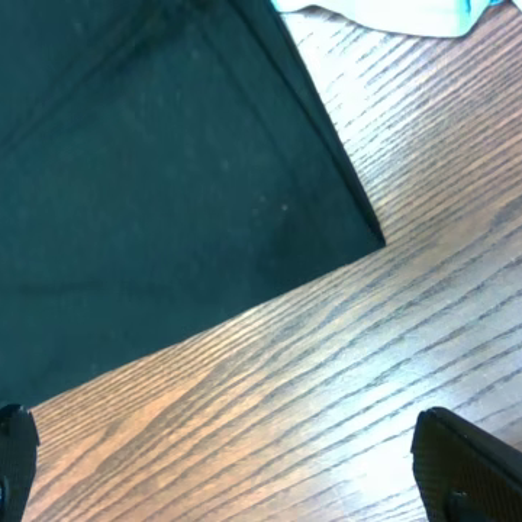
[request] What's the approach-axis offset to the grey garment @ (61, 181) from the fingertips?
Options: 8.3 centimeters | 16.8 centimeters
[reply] 16.8 centimeters
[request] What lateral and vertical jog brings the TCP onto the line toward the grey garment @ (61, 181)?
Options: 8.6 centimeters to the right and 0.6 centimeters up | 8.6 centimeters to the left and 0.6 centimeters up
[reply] 8.6 centimeters to the left and 0.6 centimeters up
